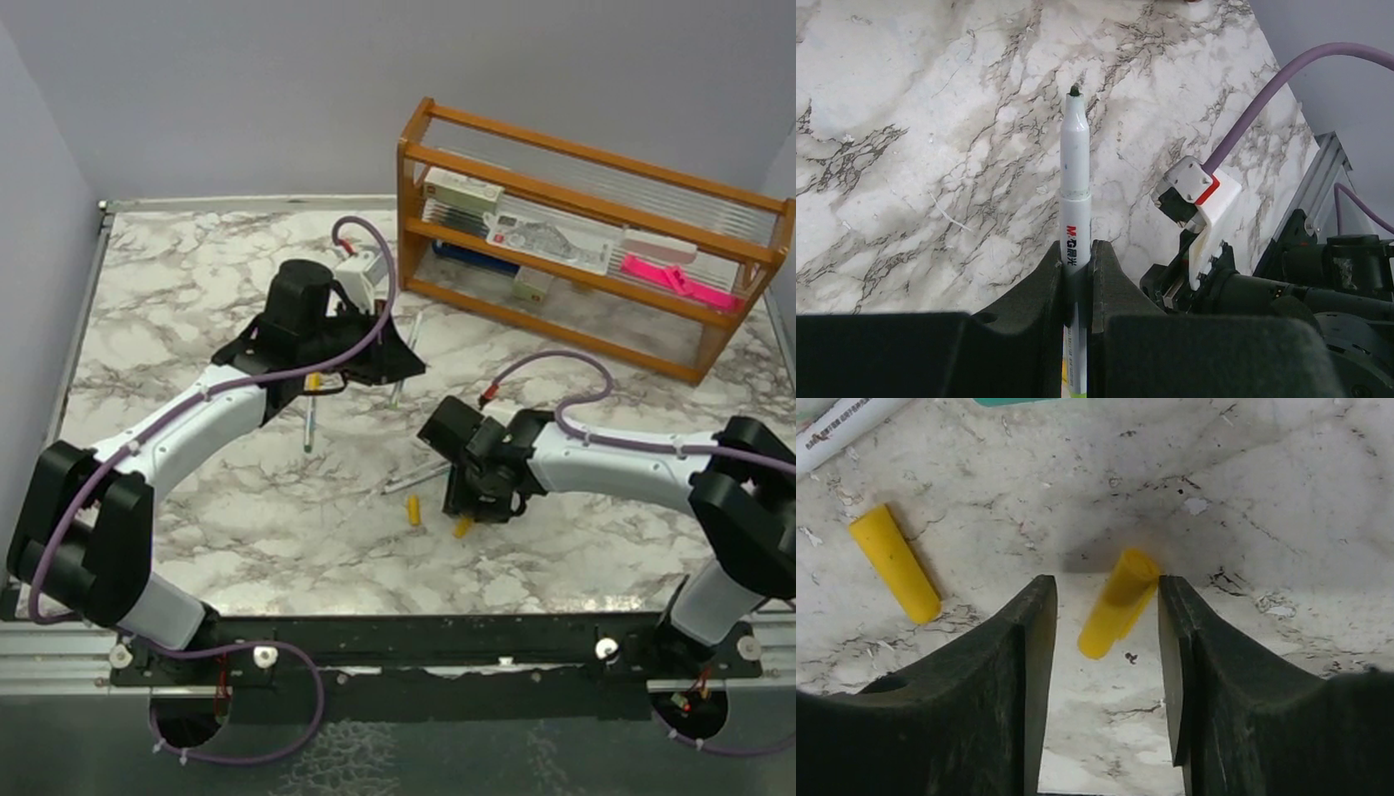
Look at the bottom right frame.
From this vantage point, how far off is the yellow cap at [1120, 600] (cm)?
Roughly 15.3cm from the viewpoint.
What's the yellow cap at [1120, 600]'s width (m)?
It's about 0.014m across.
